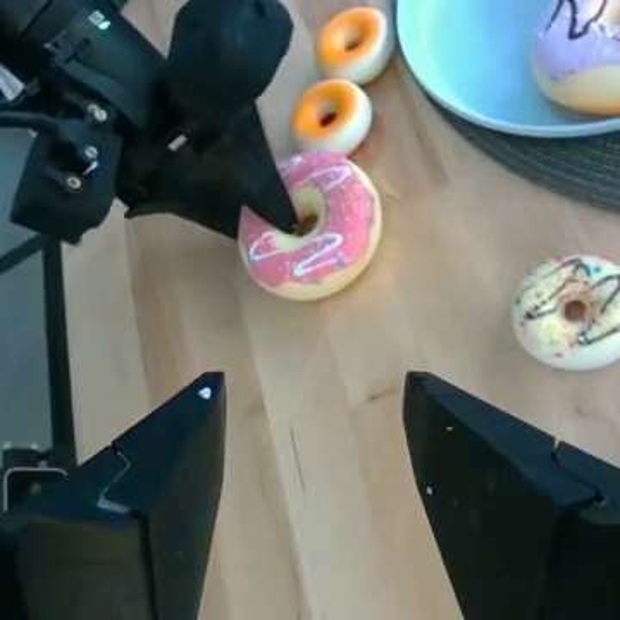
Question: need to line the fingers up with the orange donut seen at (331,121), which way, left or right?
A. right B. left
Answer: A.

Question: Robot, how far forward along the gripper's axis is the orange donut seen at (331,121) from your fingertips?
A. 125 millimeters B. 468 millimeters C. 242 millimeters D. 65 millimeters
Answer: C.

Question: which way in the cam pic up or down so the jaws face the orange donut seen at (331,121)
A. down B. up
Answer: B.

